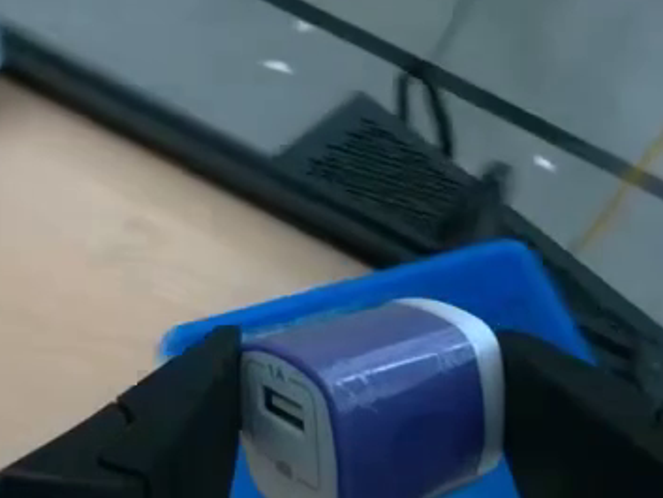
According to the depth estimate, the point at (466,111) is 1.5 meters from the camera.
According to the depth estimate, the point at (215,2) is 1.5 meters from the camera.
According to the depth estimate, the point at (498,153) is 1.5 meters from the camera.
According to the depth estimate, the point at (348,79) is 1.5 meters from the camera.
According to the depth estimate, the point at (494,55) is 1.6 meters from the camera.
